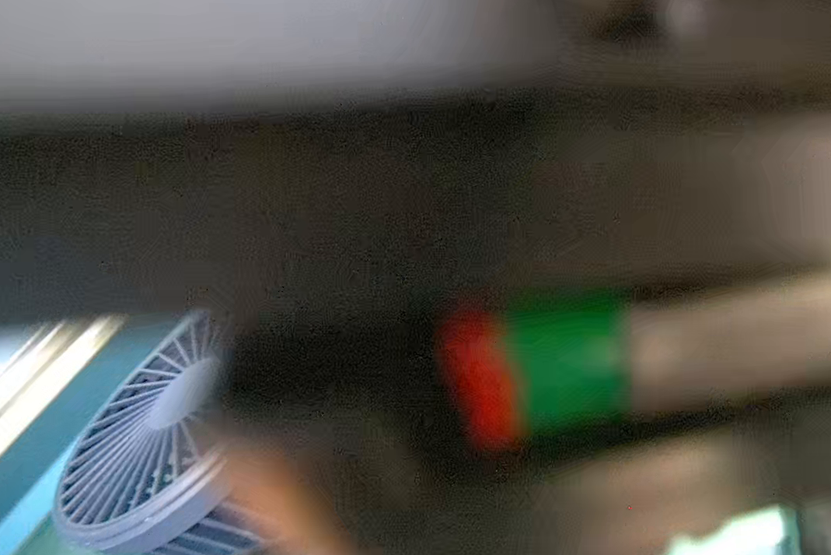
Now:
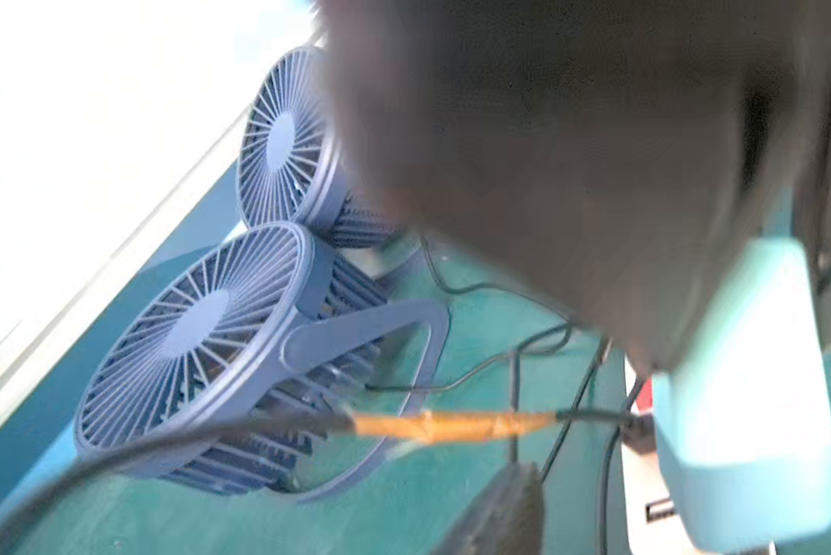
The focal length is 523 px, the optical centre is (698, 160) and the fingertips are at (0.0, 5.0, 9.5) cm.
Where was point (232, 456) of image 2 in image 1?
[217, 531]
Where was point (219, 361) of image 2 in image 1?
[193, 452]
